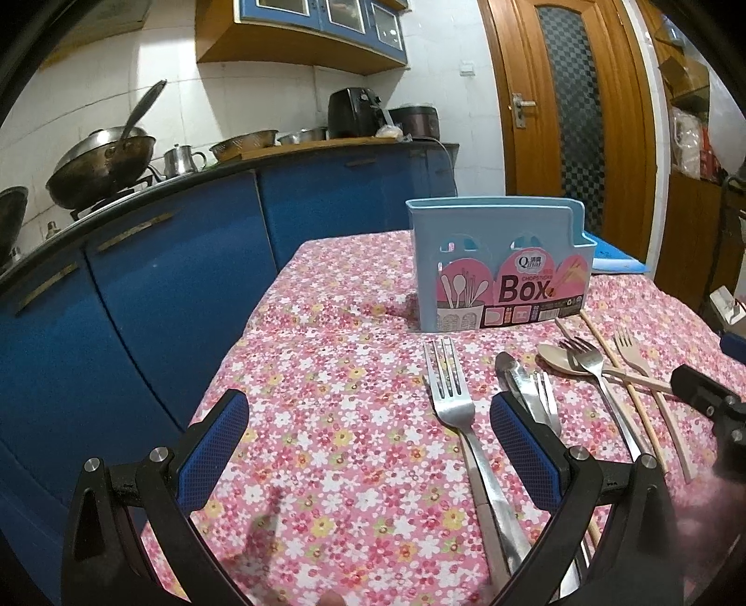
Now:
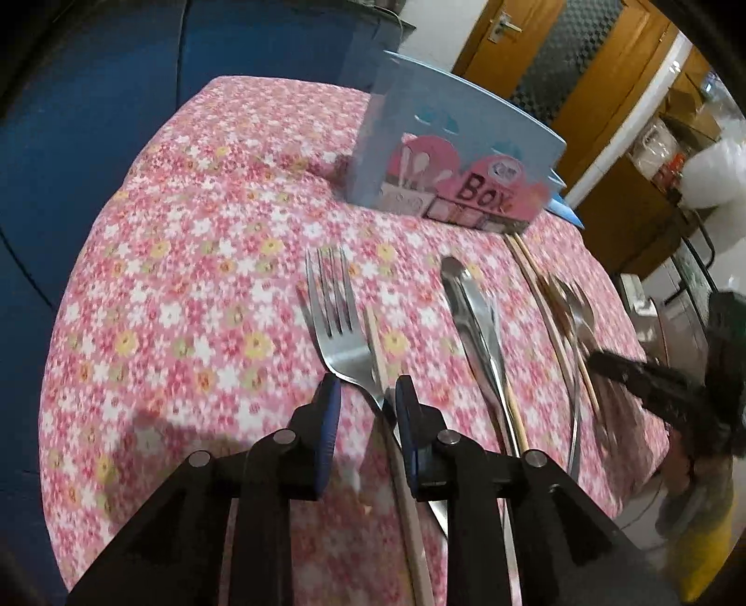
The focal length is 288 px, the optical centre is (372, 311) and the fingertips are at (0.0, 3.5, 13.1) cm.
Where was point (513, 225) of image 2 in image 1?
[567, 304]
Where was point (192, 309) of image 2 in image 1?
[298, 416]
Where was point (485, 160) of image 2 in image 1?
[509, 260]
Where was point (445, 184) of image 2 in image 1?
[486, 294]
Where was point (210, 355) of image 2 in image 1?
[308, 444]
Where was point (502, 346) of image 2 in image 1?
[557, 414]
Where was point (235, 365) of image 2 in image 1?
[326, 450]
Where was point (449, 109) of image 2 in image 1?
[464, 231]
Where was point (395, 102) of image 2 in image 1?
[423, 242]
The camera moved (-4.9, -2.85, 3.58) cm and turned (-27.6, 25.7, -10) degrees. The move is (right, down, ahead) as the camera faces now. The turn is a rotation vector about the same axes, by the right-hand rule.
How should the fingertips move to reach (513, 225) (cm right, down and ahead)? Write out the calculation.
In image 1: (567, 304)
Lens distortion: too large to triangulate
Estimated depth ≈ 24.3 cm
Right of the camera ≈ 13.6 cm
Down from the camera ≈ -8.2 cm
Offset = (right, down, depth) - fingertips = (13.6, -8.2, 24.3) - (0.0, 3.5, 13.1) = (13.6, -11.7, 11.2) cm
Between the fingers? no
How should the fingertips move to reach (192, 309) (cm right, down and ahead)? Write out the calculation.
In image 1: (298, 416)
Lens distortion: too large to triangulate
Estimated depth ≈ 12.0 cm
Right of the camera ≈ -8.7 cm
Down from the camera ≈ -0.1 cm
Offset = (right, down, depth) - fingertips = (-8.7, -0.1, 12.0) - (0.0, 3.5, 13.1) = (-8.7, -3.6, -1.1) cm
Between the fingers? no
